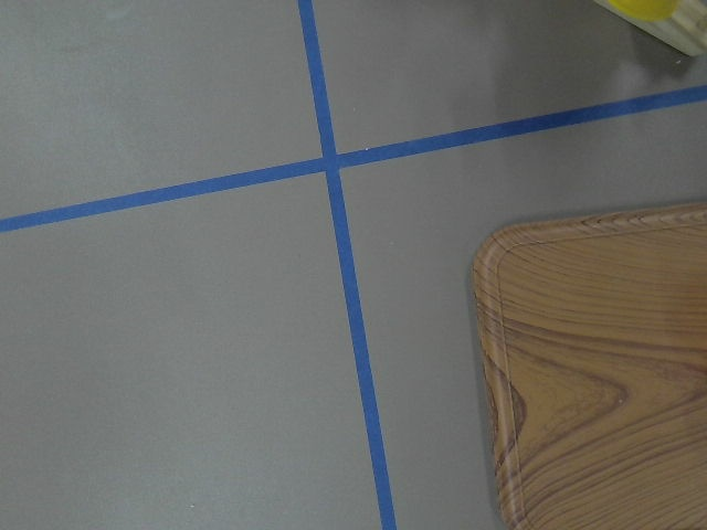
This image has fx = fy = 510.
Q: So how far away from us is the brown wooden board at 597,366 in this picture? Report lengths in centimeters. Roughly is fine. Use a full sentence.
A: The camera sees the brown wooden board at 597,366 at a depth of 33 centimeters.
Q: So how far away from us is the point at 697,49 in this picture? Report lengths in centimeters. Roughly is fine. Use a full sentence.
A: The camera sees the point at 697,49 at a depth of 32 centimeters.
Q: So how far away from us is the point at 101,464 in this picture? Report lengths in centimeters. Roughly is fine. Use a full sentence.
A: The camera sees the point at 101,464 at a depth of 39 centimeters.
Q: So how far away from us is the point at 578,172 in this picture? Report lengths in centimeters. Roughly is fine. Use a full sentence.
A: The camera sees the point at 578,172 at a depth of 35 centimeters.
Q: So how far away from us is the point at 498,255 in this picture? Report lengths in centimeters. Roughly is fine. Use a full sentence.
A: The camera sees the point at 498,255 at a depth of 34 centimeters.
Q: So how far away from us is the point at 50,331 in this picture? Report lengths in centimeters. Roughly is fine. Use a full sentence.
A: The camera sees the point at 50,331 at a depth of 39 centimeters.
